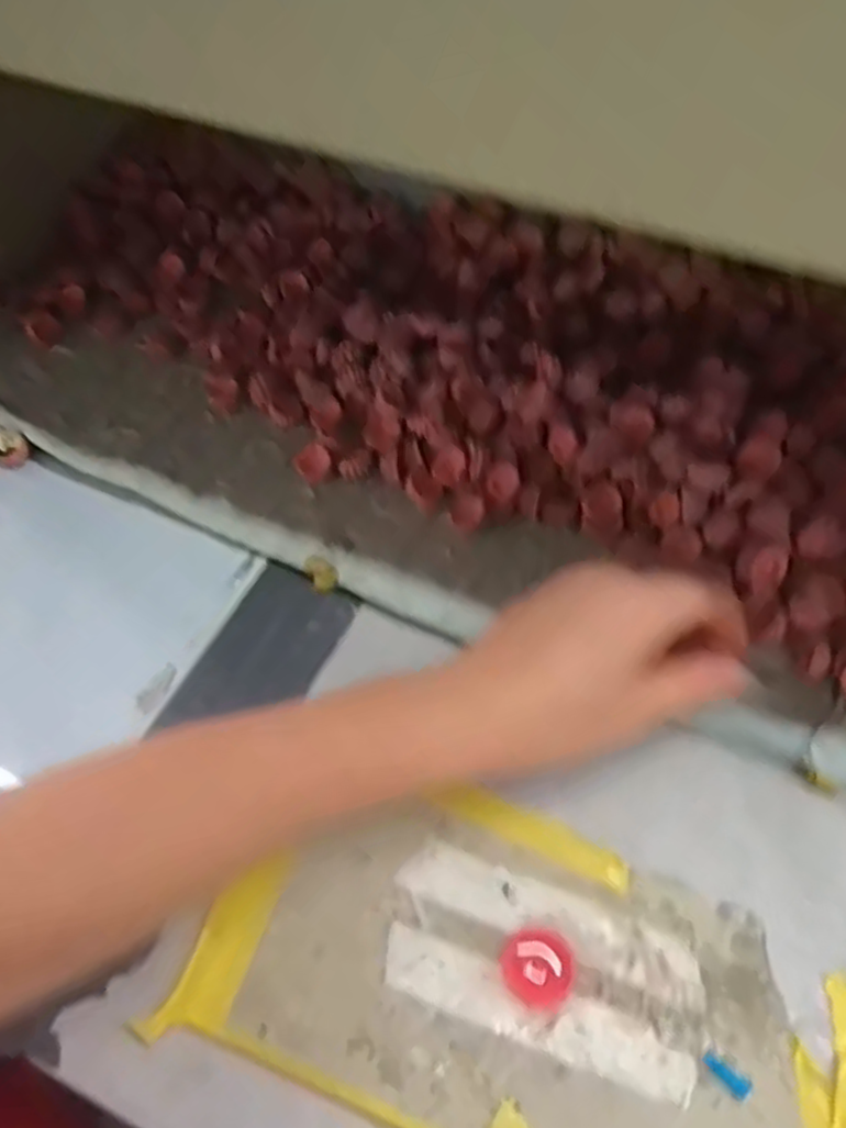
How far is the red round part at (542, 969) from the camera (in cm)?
30.6
